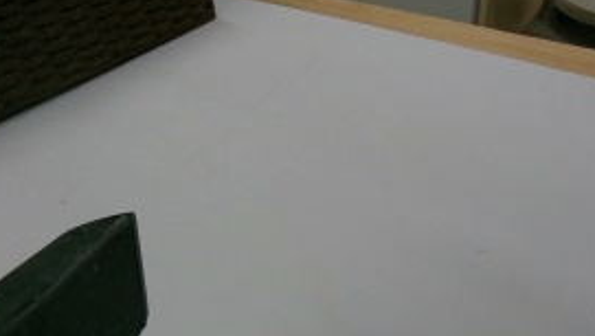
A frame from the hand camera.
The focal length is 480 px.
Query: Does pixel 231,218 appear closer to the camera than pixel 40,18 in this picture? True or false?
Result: True
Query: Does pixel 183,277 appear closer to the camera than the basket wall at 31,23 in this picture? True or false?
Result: True
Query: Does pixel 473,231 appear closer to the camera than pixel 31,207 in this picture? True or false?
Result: True
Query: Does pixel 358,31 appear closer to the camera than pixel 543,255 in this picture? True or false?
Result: False
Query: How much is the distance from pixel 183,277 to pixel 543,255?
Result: Around 19.6 centimetres
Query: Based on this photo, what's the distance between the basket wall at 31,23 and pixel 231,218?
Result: Around 26.8 centimetres
